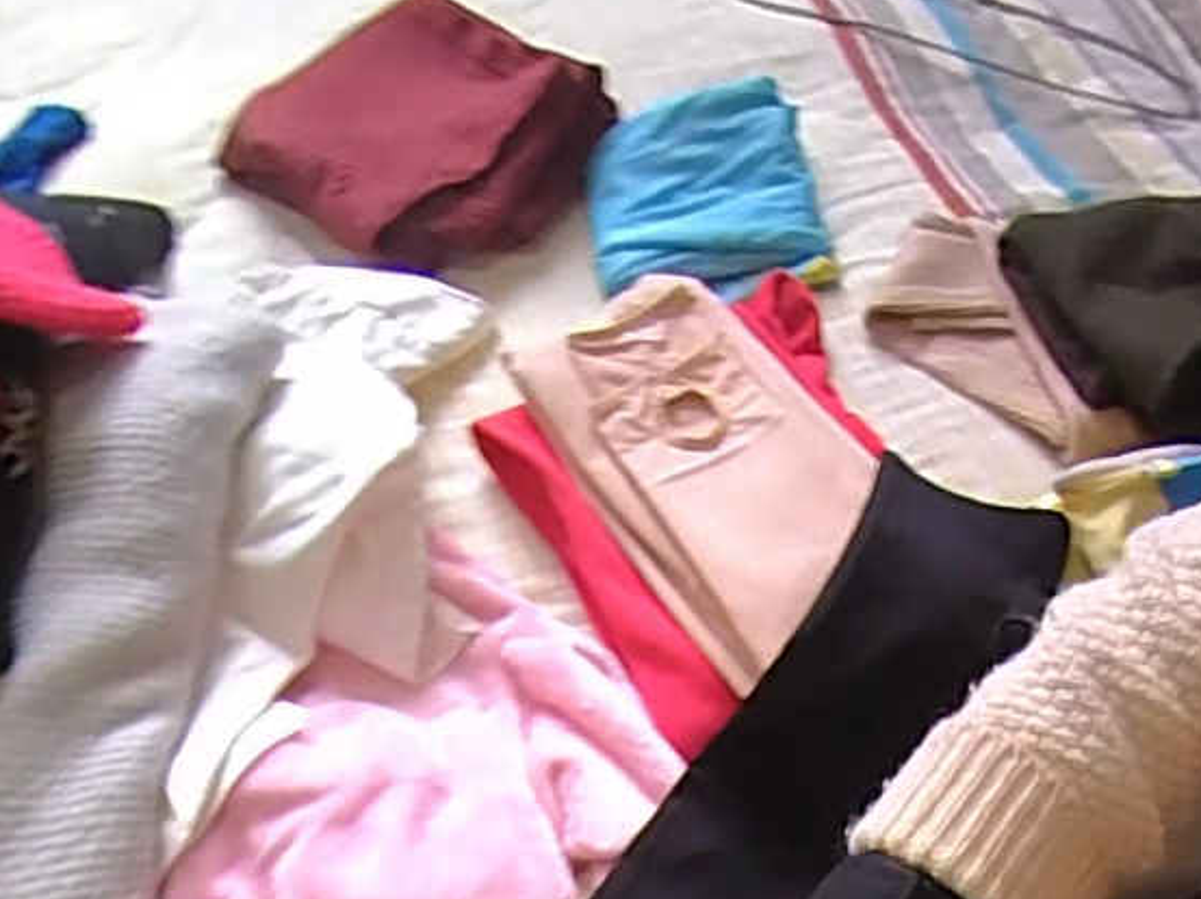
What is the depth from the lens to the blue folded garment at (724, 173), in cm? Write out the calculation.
Opposite edges: (586, 189), (818, 191)
True size across the line of sight ≈ 15.9 cm
Apparent size = √((818 - 586)² + (191 - 189)²) = 232 px
Focal length ≈ 1210 px
Distance = focal length · true size / apparent size = 1210 · 15.9 / 232 = 82.9 cm
